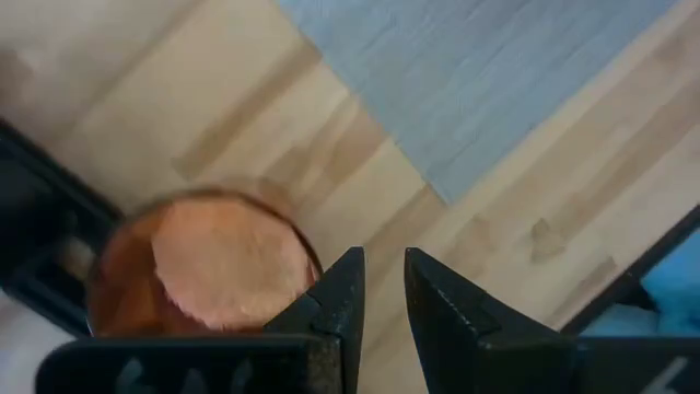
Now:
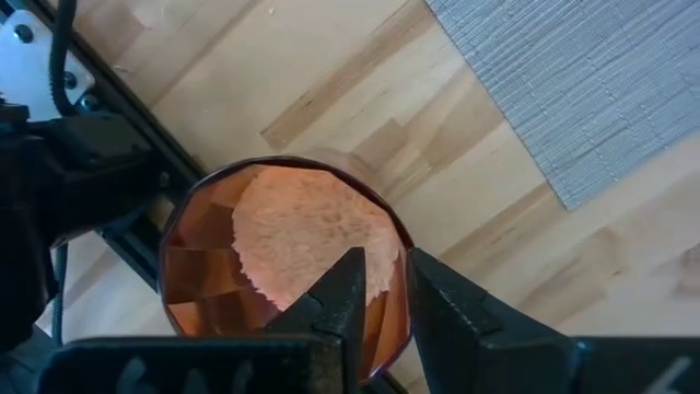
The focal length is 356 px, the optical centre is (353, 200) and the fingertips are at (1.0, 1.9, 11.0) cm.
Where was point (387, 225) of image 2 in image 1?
[294, 240]
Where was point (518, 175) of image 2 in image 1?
[404, 182]
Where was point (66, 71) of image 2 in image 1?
out of view
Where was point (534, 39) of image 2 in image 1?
[405, 67]
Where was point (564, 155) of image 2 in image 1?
[438, 162]
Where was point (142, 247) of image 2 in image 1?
[51, 292]
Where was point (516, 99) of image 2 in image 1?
[396, 119]
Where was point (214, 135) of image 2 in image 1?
[123, 172]
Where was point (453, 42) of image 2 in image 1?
[338, 75]
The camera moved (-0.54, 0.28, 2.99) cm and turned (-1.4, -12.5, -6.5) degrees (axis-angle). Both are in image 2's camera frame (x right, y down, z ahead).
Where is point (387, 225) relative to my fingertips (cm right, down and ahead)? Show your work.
In image 1: (294, 240)
Lens distortion: small
Without the rotation = (294, 240) rotated by (1.4, 12.5, 6.5) degrees = (369, 228)
Shift in x = 369 - 387 = -18 px
Pixels from centre = 369 - 353 = 16 px
Depth = (focal length * move right - pixels from centre * move ahead) / shift = (356 * (-0.54) - 16 * 2.99) / (-18) = (-192.24 - 47.84) / (-18) = -240.08 / (-18) = 13.3 cm
Right of the camera = (x - centre x) * depth / focal length = (387 - 353) * 13.3 / 356 = 1.3 cm
Down from the camera = (y - centre y) * depth / focal length = (225 - 200) * 13.3 / 356 = 0.9 cm
Offset = (right, down, depth) - fingertips = (1.3, 0.9, 13.3) - (1.0, 1.9, 11.0) = (0.3, -1.0, 2.3) cm
Between the fingers? no
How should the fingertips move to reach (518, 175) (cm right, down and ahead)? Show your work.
In image 1: (404, 182)
Lens distortion: small
Without the rotation = (404, 182) rotated by (1.4, 12.5, 6.5) degrees = (490, 183)
Shift in x = 490 - 518 = -28 px
Pixels from centre = 490 - 353 = 137 px
Depth = (focal length * move right - pixels from centre * move ahead) / shift = (356 * (-0.54) - 137 * 2.99) / (-28) = (-192.24 - 409.63) / (-28) = -601.87 / (-28) = 21.5 cm
Right of the camera = (x - centre x) * depth / focal length = (518 - 353) * 21.5 / 356 = 10.0 cm
Down from the camera = (y - centre y) * depth / focal length = (175 - 200) * 21.5 / 356 = -1.5 cm
Offset = (right, down, depth) - fingertips = (10.0, -1.5, 21.5) - (1.0, 1.9, 11.0) = (9.0, -3.4, 10.5) cm
Between the fingers? no
